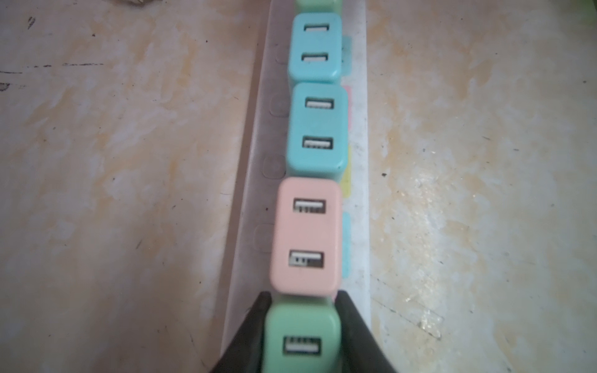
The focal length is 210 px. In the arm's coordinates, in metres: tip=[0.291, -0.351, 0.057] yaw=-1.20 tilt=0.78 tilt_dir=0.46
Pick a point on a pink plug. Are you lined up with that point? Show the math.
Pink plug: pixel (307, 235)
Where the gripper would land if lowered straight down: (301, 302)
Error right in the picture ~ 0.005 m
Error up in the picture ~ 0.025 m
Picture right, in the arm's axes = (cos(yaw), sin(yaw)) = (cos(-1.20), sin(-1.20)) = (0.362, -0.932)
Picture up, in the arm's axes = (-sin(yaw), cos(yaw)) = (0.932, 0.362)
Move = error right * picture right + error up * picture up = 0.005 * (0.362, -0.932) + 0.025 * (0.932, 0.362) = (0.025, 0.004) m
New position = tip + move = (0.291, -0.351) + (0.025, 0.004) = (0.316, -0.347) m
Distance to move = sqrt(0.025**2 + 0.004**2) = 0.025 m
Lined up (within 0.02 m)? 0.025 >= 0.02, so no
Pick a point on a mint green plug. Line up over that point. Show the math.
Mint green plug: pixel (302, 339)
Where the gripper would land if lowered straight down: (301, 302)
Error right in the picture ~ 0.002 m
Error up in the picture ~ -0.006 m
Picture right, in the arm's axes = (cos(yaw), sin(yaw)) = (cos(-1.20), sin(-1.20)) = (0.362, -0.932)
Picture up, in the arm's axes = (-sin(yaw), cos(yaw)) = (0.932, 0.362)
Move = error right * picture right + error up * picture up = 0.002 * (0.362, -0.932) + (-0.006) * (0.932, 0.362) = (-0.005, -0.004) m
New position = tip + move = (0.291, -0.351) + (-0.005, -0.004) = (0.286, -0.355) m
Distance to move = sqrt((-0.005)**2 + (-0.004)**2) = 0.006 m
Lined up before the move (within 0.02 m)? 0.006 < 0.02, so yes
